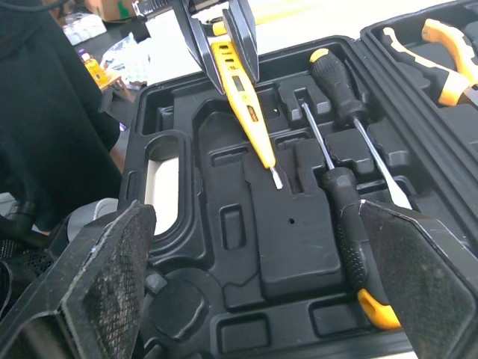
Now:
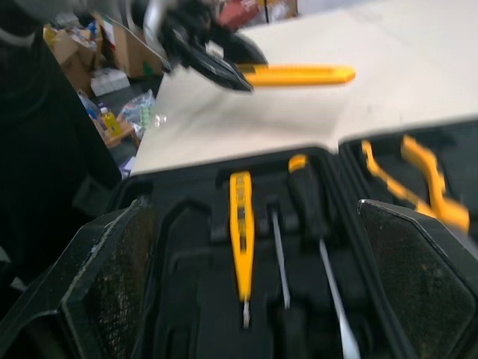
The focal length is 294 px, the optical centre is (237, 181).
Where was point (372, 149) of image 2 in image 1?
[395, 34]
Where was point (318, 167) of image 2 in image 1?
[341, 55]
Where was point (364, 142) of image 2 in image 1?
[386, 26]
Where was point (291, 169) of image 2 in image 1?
[313, 60]
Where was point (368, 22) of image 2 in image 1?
out of view
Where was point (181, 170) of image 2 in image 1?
[201, 74]
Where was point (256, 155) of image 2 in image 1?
[276, 52]
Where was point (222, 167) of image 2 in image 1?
hidden
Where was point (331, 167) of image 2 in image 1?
[356, 52]
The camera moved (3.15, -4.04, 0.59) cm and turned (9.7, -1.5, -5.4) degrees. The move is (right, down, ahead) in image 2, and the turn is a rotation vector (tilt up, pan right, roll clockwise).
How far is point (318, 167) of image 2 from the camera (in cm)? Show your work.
Match in image 1: (341, 55)
Lens distortion: small
With the camera's turn undone = (341, 55) rotated by (-9.7, 1.5, 5.4) degrees = (353, 119)
Disparity in y = 119 − 167 = -48 px
Pixels from centre = 119 − 181 = -62 px
Depth = (focal length × move down − pixels from centre × move ahead) / disparity = (294 × (-4.04) − (-62) × 0.59) / (-48) = (-1187.76 − (-36.58)) / (-48) = -1151.18 / (-48) = 24.0 cm
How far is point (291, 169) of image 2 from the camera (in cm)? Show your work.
Match in image 1: (313, 60)
Lens distortion: small
With the camera's turn undone = (313, 60) rotated by (-9.7, 1.5, 5.4) degrees = (326, 122)
Disparity in y = 122 − 169 = -47 px
Pixels from centre = 122 − 181 = -59 px
Depth = (focal length × move down − pixels from centre × move ahead) / disparity = (294 × (-4.04) − (-59) × 0.59) / (-47) = (-1187.76 − (-34.81)) / (-47) = -1152.95 / (-47) = 24.5 cm
